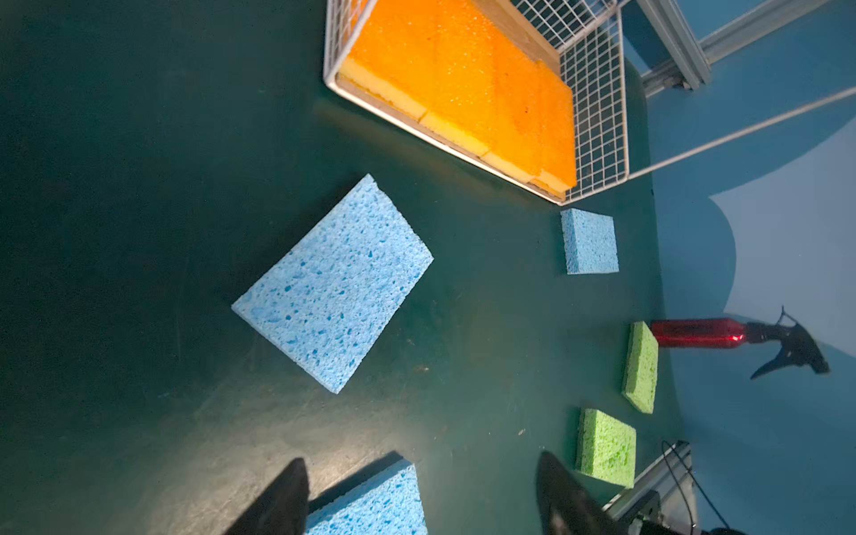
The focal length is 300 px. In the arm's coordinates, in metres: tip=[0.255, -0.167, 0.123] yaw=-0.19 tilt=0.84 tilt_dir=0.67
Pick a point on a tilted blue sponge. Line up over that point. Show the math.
Tilted blue sponge: at (333, 282)
Going straight down, the gripper lands at: (307, 408)
Offset right in the picture ≈ 0.008 m
Offset up in the picture ≈ 0.072 m
Picture right, in the arm's axes = (cos(yaw), sin(yaw)) = (cos(-0.19), sin(-0.19)) = (0.982, -0.189)
Picture up, in the arm's axes = (-sin(yaw), cos(yaw)) = (0.189, 0.982)
Move = offset right × picture right + offset up × picture up = 0.008 × (0.982, -0.189) + 0.072 × (0.189, 0.982) = (0.021, 0.069) m
Target = tip + move = (0.255, -0.167) + (0.021, 0.069) = (0.276, -0.098) m
Length of the move = √(0.021² + 0.069²) = 0.072 m
Lined up already (within 0.02 m)? 0.072 ≥ 0.02, so no
